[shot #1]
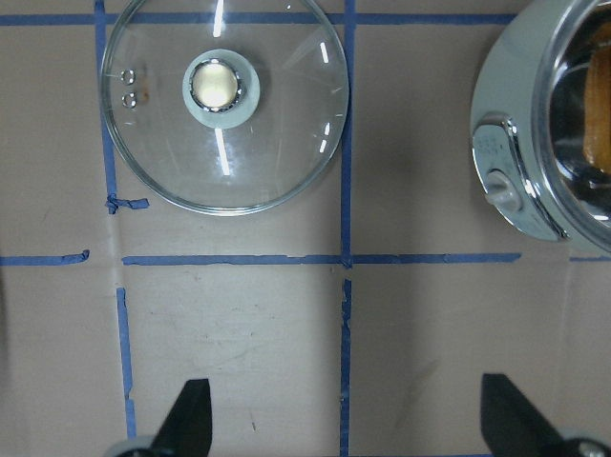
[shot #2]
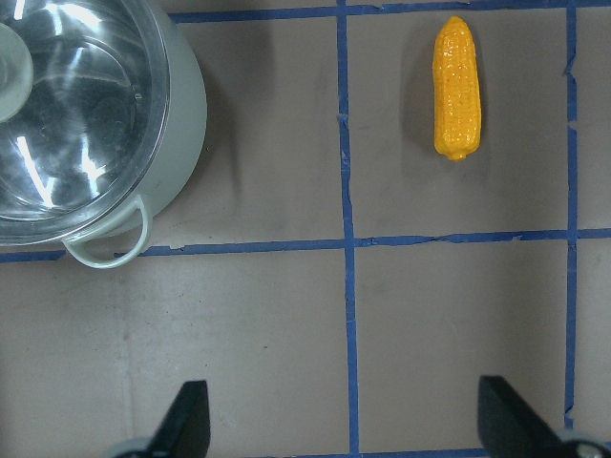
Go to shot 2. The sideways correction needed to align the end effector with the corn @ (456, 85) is 12.9 centimeters right.
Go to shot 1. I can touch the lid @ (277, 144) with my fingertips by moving 4.4 centimeters left, 11.3 centimeters up and 29.7 centimeters forward.
